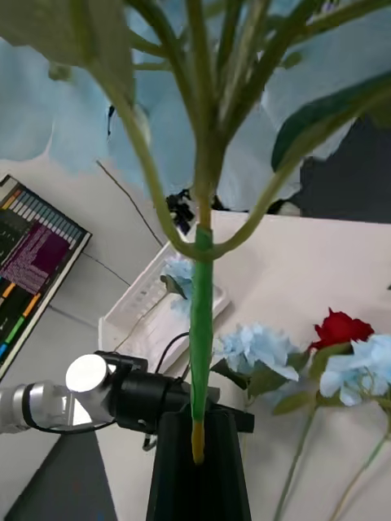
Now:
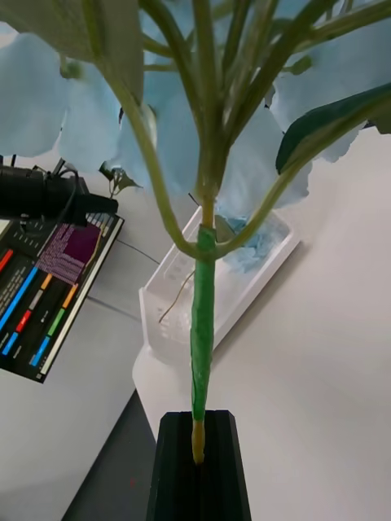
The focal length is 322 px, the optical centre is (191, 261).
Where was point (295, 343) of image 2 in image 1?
[215, 385]
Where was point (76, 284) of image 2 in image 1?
[38, 294]
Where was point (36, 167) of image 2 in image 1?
[8, 176]
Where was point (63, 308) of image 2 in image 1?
[23, 316]
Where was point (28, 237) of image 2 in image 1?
out of view
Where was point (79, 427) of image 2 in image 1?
[26, 433]
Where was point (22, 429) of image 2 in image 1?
out of view
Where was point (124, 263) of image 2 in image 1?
[88, 275]
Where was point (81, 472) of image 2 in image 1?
[23, 479]
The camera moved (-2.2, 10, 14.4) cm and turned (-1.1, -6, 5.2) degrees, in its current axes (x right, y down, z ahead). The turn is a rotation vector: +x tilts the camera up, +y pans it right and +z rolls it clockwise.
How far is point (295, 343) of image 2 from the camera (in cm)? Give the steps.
In image 1: (215, 385)
Lens distortion: small
Without the rotation = (215, 385) rotated by (1.1, 6, -5.2) degrees = (260, 376)
Shift in x = 260 - 295 = -35 px
Pixels from centre = 260 - 191 = 69 px
Depth = (focal length * move right - pixels from centre * move ahead) / shift = (322 * (-2.2) - 69 * 14.4) / (-35) = (-708.4 - 993.6) / (-35) = -1702 / (-35) = 48.6 cm
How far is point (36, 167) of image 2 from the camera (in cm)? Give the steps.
In image 1: (8, 176)
Lens distortion: small
Without the rotation = (8, 176) rotated by (1.1, 6, -5.2) degrees = (43, 189)
Shift in y = 189 - 167 = 22 px
Pixels from centre = 189 - 261 = -72 px
Depth = (focal length * move down - pixels from centre * move ahead) / shift = (322 * 10 - (-72) * 14.4) / 22 = (3220 - (-1036.8)) / 22 = 4256.8 / 22 = 193.5 cm
